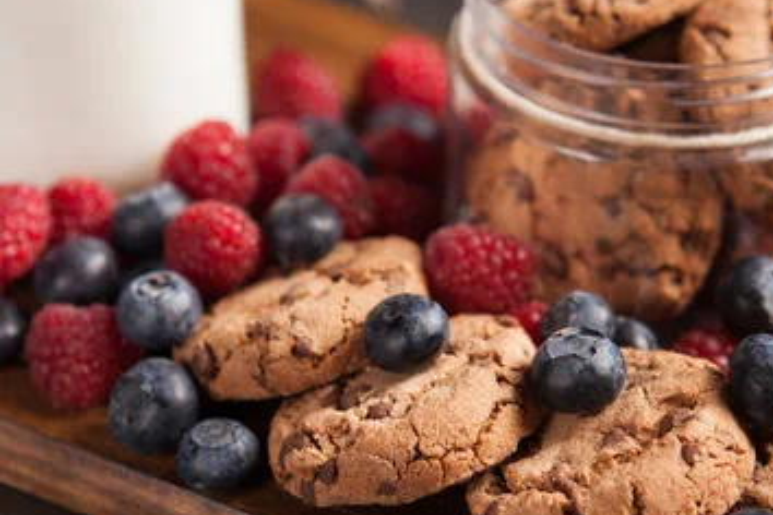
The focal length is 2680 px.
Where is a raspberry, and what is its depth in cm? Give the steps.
Location: (479, 269)
Edge pixels: (424, 260), (529, 278)
Span in the image = sqrt((529 - 424)^2 + (278 - 260)^2) = 107 px
Physical span ≈ 2.0 cm
Depth = focal length * physical span / span in the image = 2680 * 2.0 / 107 = 50.1 cm
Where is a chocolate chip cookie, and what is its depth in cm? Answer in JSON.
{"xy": [619, 476], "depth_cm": 45.3}
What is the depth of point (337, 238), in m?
0.528
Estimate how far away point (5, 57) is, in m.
0.541
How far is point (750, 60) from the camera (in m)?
0.508
